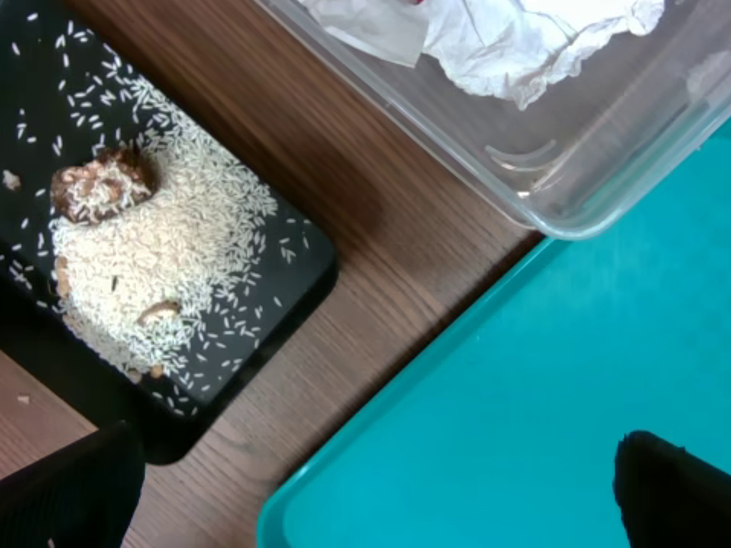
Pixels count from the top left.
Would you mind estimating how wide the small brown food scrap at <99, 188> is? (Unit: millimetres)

Roughly 31 millimetres.

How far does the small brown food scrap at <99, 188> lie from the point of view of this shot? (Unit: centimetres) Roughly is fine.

Depth: 28 centimetres.

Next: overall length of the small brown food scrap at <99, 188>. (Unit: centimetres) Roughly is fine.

Probably 6 centimetres.

